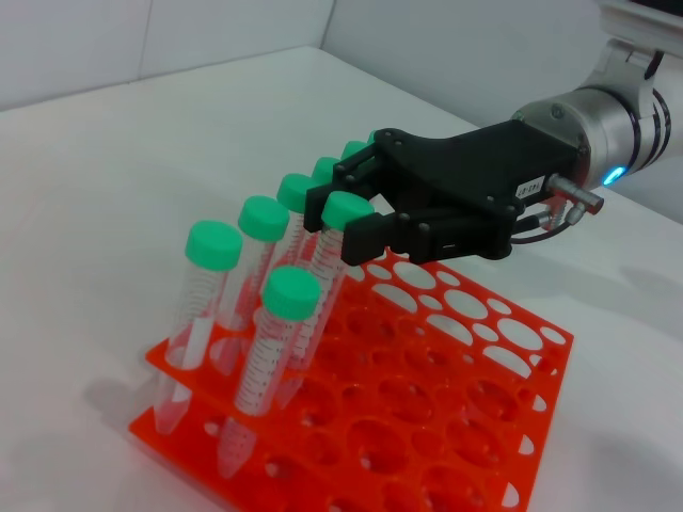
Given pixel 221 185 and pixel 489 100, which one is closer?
pixel 221 185

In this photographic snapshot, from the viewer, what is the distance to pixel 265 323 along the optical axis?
24.7 centimetres

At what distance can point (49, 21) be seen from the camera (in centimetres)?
50.3

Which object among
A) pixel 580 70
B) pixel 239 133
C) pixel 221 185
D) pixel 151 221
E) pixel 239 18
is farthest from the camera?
pixel 580 70

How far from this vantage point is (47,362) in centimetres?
32.2

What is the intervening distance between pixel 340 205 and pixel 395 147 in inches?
2.19

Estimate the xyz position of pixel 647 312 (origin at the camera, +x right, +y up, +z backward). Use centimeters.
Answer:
(28.6, -4.8, -60.0)

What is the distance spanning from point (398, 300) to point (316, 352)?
0.349 ft

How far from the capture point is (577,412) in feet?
1.440

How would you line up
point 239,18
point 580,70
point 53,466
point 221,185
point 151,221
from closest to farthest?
point 53,466, point 151,221, point 221,185, point 239,18, point 580,70

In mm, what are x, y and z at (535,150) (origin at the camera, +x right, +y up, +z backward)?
(103, 56, -337)

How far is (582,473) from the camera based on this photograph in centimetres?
39.1

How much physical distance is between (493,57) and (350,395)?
0.690 m

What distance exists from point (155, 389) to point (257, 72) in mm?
522

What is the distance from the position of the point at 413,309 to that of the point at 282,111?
366 mm

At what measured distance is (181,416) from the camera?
11.47 inches

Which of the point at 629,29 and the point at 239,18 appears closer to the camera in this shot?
the point at 629,29

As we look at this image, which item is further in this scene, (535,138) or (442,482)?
(535,138)

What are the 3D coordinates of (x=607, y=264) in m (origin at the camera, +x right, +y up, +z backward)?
(0.275, -0.005, -0.660)

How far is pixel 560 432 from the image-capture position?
0.414 meters

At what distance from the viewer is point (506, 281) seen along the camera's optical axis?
0.557m

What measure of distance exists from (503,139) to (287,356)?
17.0 centimetres

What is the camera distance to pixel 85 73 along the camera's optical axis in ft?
1.857
